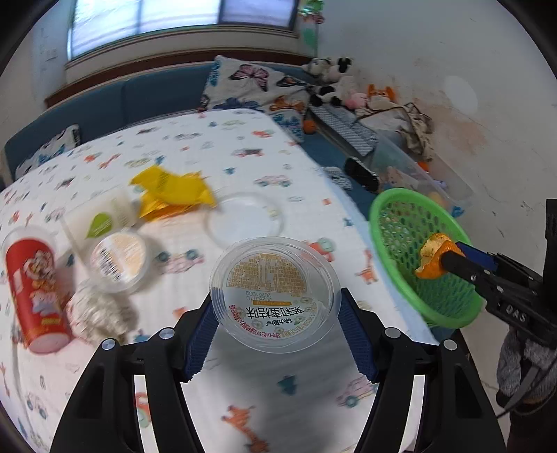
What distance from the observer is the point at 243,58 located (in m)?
1.05

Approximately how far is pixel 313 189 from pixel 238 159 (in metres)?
0.13

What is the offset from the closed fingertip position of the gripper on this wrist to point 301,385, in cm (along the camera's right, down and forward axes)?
(2.1, 9.2, 2.0)

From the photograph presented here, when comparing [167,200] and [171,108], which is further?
[171,108]

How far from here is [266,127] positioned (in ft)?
1.39

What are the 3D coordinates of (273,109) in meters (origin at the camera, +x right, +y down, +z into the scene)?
(-0.021, -0.669, 0.983)

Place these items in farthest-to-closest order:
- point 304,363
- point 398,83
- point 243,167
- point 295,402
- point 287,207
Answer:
point 398,83, point 243,167, point 287,207, point 304,363, point 295,402

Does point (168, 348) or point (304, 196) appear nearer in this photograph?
point (168, 348)

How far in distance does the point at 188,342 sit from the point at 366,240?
246mm

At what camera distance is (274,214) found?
0.870 feet

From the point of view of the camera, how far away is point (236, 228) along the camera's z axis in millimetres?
243

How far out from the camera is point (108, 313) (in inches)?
4.90

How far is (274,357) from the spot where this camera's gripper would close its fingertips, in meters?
0.08

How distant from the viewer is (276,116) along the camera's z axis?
98.1 cm

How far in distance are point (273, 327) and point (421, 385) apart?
201 mm

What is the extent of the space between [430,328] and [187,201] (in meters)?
0.34

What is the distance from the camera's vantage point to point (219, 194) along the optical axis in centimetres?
27.4

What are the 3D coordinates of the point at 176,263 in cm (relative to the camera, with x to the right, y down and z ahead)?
(-10.5, 2.8, 20.3)

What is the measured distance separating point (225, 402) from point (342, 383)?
0.339 ft

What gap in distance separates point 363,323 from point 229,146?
0.36m

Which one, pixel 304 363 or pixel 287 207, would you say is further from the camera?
pixel 287 207

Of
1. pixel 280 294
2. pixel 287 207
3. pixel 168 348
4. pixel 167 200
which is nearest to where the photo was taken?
pixel 168 348

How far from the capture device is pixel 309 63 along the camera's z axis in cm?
101.6

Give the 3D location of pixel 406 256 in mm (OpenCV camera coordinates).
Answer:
(310, 47, 448)

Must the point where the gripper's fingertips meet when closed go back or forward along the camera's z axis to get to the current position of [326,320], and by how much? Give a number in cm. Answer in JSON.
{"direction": "back", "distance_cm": 2.2}

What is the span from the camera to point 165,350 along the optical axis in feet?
0.20

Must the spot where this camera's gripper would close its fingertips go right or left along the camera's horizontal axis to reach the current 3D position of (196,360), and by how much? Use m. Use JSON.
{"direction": "left", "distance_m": 0.032}
